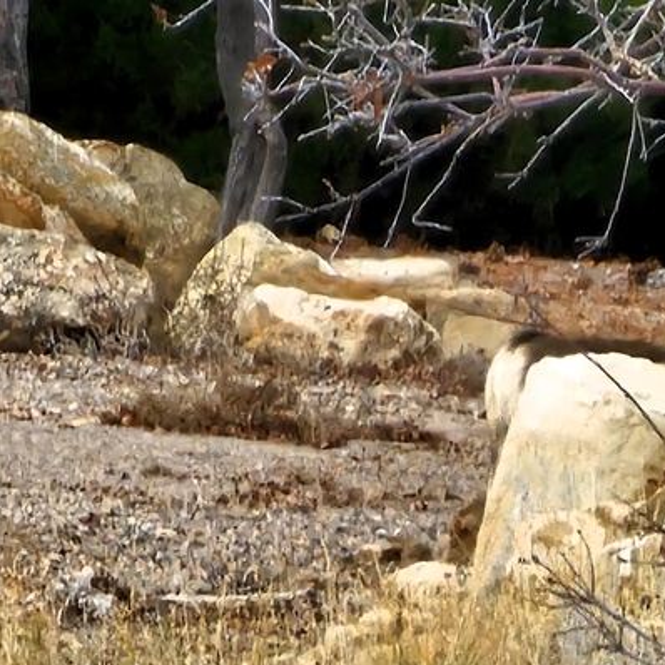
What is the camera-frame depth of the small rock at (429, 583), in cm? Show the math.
Edge pixels: (391, 585), (460, 572)
Physical size across the line of sight ≈ 17.0 cm
Apparent size = √((460 - 391)² + (585 - 572)²) = 70 px
Focal length ≈ 11300 px
Distance = focal length · physical size / apparent size = 11300 · 17.0 / 70 = 2744.3 cm
